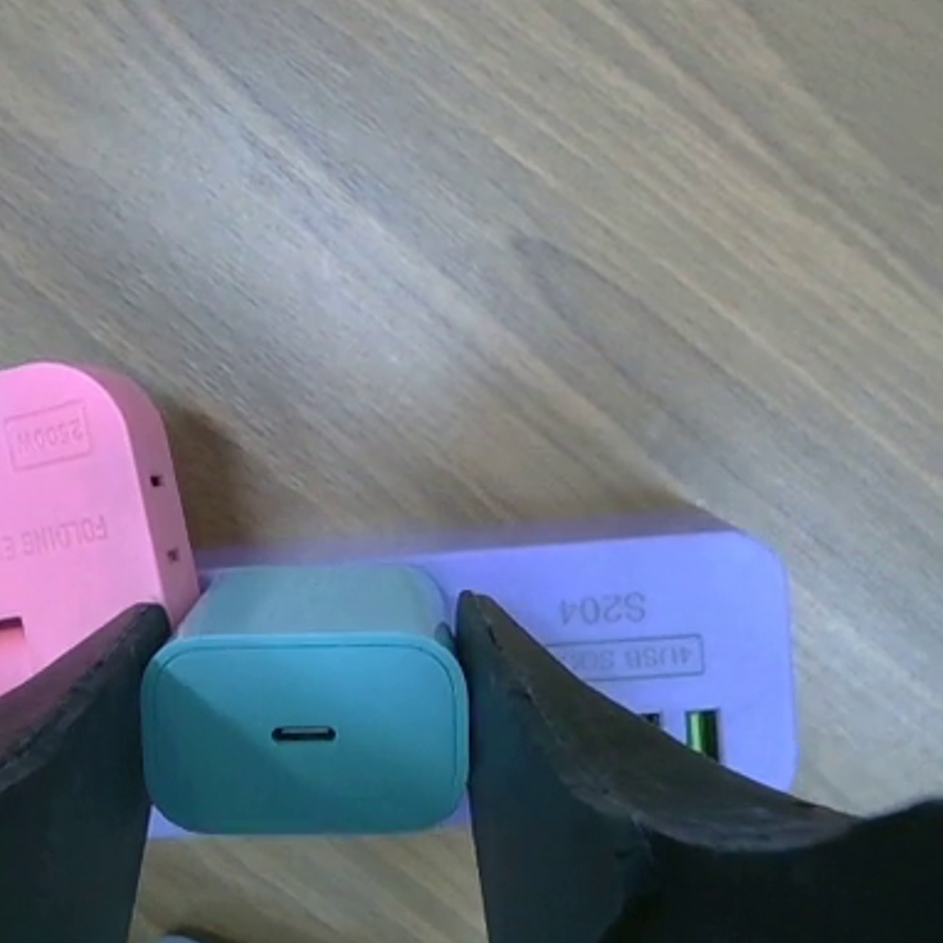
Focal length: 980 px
Prompt: If only the right half of the picture were kept, would the teal charger plug be cropped out?
Response: Yes.

Prompt: With the camera turned upside down around its lens axis, which side of the teal charger plug would the purple power strip be on, left or right?
Response: Left.

Prompt: If I draw an arrow from the gripper to the purple power strip, does it point right or left?
Response: Right.

